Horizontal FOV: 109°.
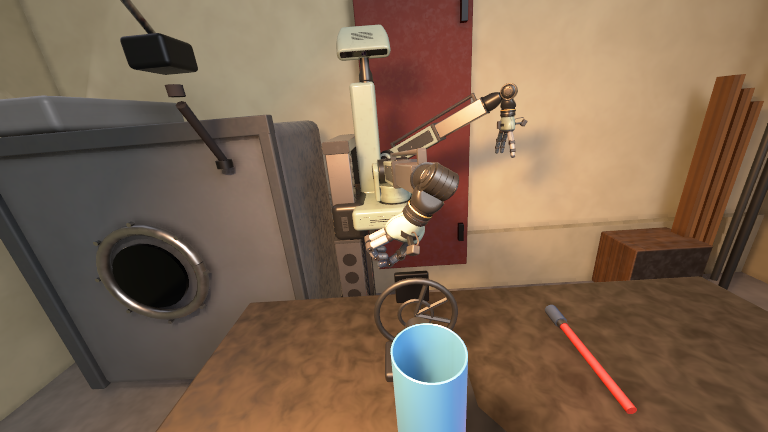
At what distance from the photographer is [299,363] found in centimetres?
79.3

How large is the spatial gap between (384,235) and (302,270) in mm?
803

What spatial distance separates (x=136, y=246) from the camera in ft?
3.876

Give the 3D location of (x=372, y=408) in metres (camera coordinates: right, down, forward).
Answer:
(-0.027, 0.453, 0.654)

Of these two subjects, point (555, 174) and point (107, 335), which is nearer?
point (107, 335)

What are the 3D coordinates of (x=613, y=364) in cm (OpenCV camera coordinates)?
(58.7, 38.0, 71.1)

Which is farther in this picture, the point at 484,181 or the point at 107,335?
the point at 484,181

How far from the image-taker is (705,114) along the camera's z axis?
180.6 cm

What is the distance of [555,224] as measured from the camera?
7.361ft

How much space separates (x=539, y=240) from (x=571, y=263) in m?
0.364

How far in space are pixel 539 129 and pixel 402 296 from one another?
5.901 ft

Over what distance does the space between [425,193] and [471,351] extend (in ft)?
1.684

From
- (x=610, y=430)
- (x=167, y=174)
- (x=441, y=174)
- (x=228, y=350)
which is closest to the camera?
(x=441, y=174)

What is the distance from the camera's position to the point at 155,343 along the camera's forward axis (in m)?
1.433

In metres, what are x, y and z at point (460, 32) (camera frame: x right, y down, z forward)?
(0.471, -1.130, 1.712)

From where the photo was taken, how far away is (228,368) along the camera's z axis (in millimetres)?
796

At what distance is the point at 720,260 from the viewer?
2.154m

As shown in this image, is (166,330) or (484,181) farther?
(484,181)

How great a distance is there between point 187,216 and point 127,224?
0.750ft

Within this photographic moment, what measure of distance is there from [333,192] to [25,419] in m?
2.221

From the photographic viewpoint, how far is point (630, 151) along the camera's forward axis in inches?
80.28

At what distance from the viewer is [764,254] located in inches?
84.05

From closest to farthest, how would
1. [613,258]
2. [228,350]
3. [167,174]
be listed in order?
[228,350] < [167,174] < [613,258]
